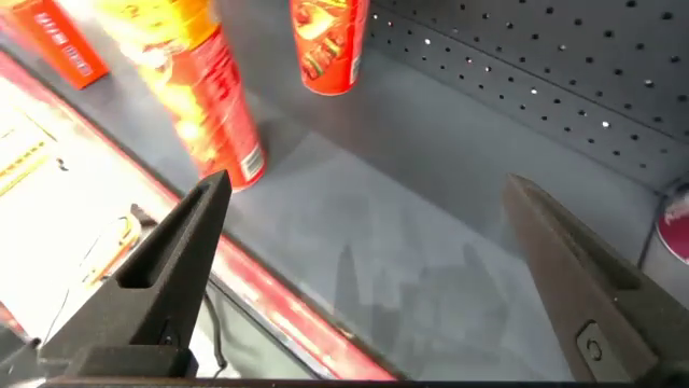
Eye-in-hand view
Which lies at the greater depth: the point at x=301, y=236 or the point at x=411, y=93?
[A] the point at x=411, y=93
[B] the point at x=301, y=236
[A]
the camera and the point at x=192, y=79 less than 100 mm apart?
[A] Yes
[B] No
[B]
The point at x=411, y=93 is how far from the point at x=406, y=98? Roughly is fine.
11 mm
